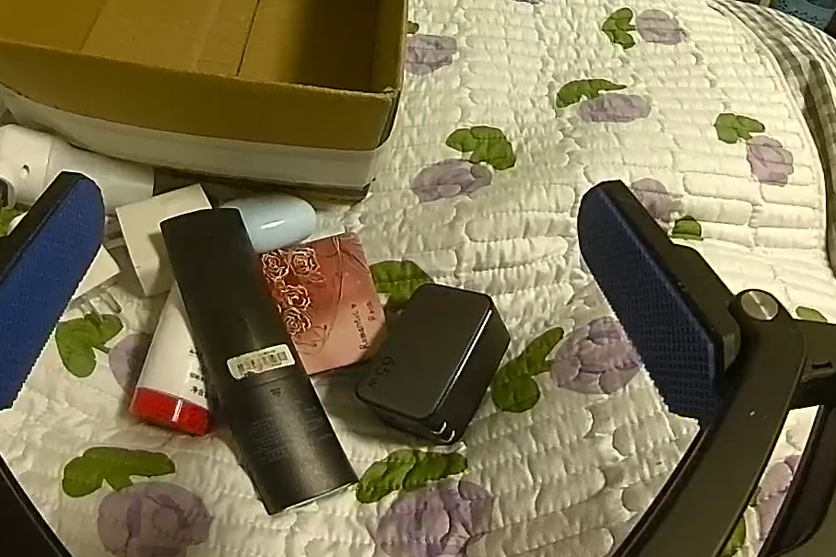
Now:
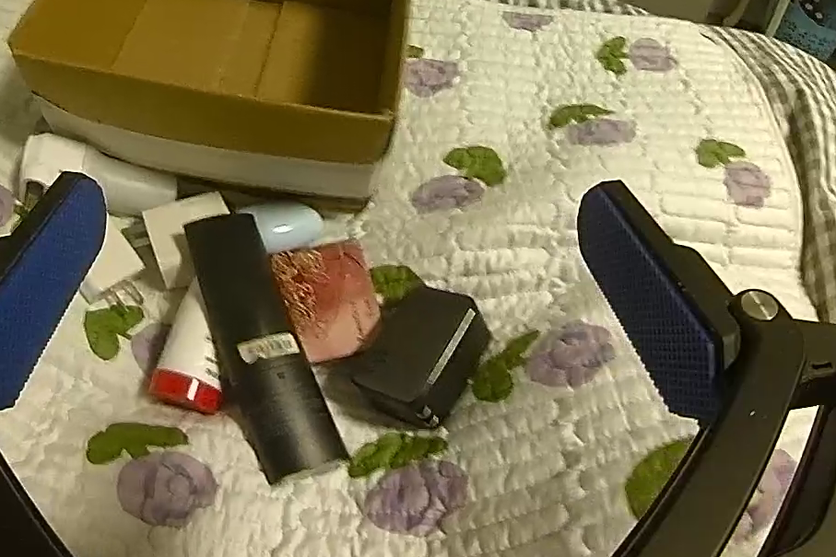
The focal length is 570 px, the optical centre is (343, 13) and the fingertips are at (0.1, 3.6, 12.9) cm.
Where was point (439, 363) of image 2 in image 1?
[454, 371]
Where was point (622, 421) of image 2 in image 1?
[666, 430]
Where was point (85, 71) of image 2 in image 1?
[51, 54]
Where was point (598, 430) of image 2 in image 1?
[640, 441]
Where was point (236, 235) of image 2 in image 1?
[220, 233]
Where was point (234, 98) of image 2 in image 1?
[216, 78]
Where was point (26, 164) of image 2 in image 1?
out of view
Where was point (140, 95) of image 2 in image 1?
[111, 80]
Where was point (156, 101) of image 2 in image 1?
[129, 86]
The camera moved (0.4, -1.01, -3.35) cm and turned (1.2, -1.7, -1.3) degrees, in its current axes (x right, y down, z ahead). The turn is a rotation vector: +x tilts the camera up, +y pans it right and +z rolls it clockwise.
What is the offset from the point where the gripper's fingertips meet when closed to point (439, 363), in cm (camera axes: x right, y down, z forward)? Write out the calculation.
In image 1: (454, 371)
Lens distortion: large, but it has little effect on this depth
Corrected for the turn = (454, 371) rotated by (-1.2, 1.7, 1.3) degrees = (465, 393)
Shift in y = 393 − 363 = 30 px
Pixels from centre = 393 − 13 = 380 px
Depth = (focal length × move down − pixels from centre × move ahead) ÷ shift = (570 × (-1.01) − 380 × (-3.35)) ÷ 30 = (-575.7 − (-1273)) ÷ 30 = 697.3 ÷ 30 = 23.2 cm
Right of the camera ≈ 4.6 cm
Down from the camera ≈ 16.7 cm
From the fingertips = (right, down, depth) − fingertips = (4.6, 16.7, 23.2) − (0.1, 3.6, 12.9) = (4.5, 13.1, 10.3) cm
Between the fingers? no
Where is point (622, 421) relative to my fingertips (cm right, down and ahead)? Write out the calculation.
In image 1: (666, 430)
Lens distortion: too large to triangulate
Estimated depth ≈ 17.5 cm
Right of the camera ≈ 12.0 cm
Down from the camera ≈ 17.5 cm
From the fingertips = (right, down, depth) − fingertips = (12.0, 17.5, 17.5) − (0.1, 3.6, 12.9) = (11.9, 13.9, 4.6) cm
Between the fingers? no
